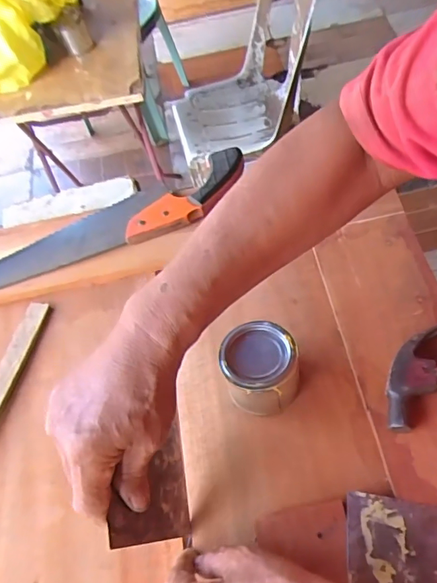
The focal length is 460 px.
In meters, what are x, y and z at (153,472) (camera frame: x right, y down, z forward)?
(-0.055, 0.157, 0.390)

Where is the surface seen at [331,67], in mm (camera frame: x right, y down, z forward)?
(533, -1002, 2180)

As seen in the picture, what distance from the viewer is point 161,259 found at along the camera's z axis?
578 millimetres

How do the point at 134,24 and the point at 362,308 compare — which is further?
the point at 134,24

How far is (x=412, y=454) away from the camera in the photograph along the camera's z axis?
37.6cm

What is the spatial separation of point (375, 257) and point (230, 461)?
0.278 meters

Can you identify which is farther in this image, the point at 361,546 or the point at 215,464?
the point at 215,464

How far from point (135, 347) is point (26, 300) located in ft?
0.985

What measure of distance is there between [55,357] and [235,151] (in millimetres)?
329

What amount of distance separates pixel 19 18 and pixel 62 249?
658 mm

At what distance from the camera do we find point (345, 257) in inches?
20.33

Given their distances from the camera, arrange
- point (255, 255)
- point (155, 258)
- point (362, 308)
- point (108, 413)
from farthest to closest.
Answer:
point (155, 258) > point (362, 308) > point (255, 255) > point (108, 413)

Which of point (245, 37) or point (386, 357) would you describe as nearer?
point (386, 357)

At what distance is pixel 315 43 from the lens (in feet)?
7.239

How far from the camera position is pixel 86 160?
6.865 feet

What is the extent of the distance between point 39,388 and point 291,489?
284mm

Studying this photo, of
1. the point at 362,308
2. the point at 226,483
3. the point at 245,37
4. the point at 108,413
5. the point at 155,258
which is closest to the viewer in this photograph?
the point at 108,413

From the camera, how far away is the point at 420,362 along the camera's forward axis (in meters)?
0.402

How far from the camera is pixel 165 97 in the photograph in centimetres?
231.3

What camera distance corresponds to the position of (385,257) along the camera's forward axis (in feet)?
1.670

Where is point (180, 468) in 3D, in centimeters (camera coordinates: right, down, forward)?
(-3.4, 16.3, 41.0)

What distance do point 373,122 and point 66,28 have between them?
97.8 centimetres

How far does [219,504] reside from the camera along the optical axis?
0.401 m
